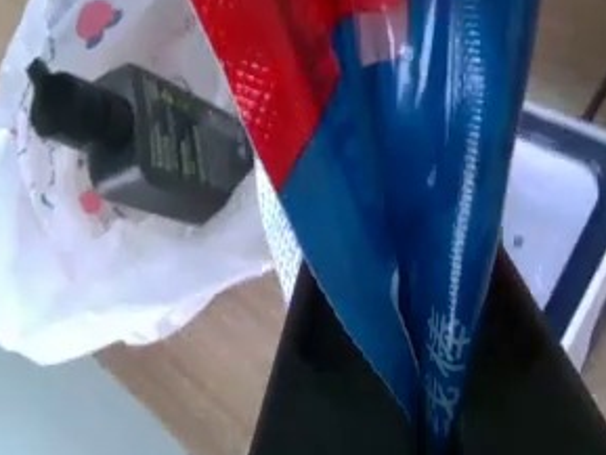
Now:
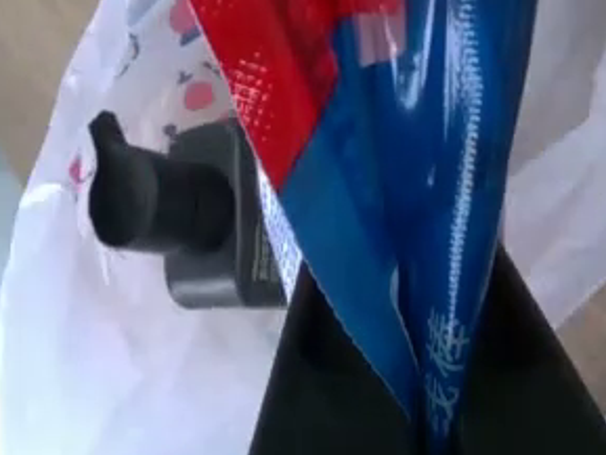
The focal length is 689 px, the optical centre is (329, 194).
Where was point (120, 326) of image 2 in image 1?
[60, 248]
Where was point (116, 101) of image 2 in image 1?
hidden
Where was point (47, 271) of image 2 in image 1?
[0, 205]
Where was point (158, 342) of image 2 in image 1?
[91, 255]
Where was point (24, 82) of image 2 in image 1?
out of view
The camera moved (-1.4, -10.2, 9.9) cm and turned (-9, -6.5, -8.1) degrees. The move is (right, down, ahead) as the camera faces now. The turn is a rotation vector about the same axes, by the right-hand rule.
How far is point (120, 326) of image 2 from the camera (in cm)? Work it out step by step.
Match in image 1: (60, 248)
Lens distortion: small
Without the rotation = (60, 248) rotated by (9, 6.5, 8.1) degrees = (148, 108)
Parallax in y = 108 − 326 = -218 px
Pixels from centre = 108 − 194 = -86 px
Depth = (focal length × move down − pixels from centre × move ahead) / parallax = (689 × (-10.2) − (-86) × 9.9) / (-218) = (-7027.8 − (-851.4)) / (-218) = -6176.4 / (-218) = 28.3 cm
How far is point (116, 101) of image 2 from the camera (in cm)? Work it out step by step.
Match in image 1: hidden, so can't triangulate
Depth ≈ 28.2 cm
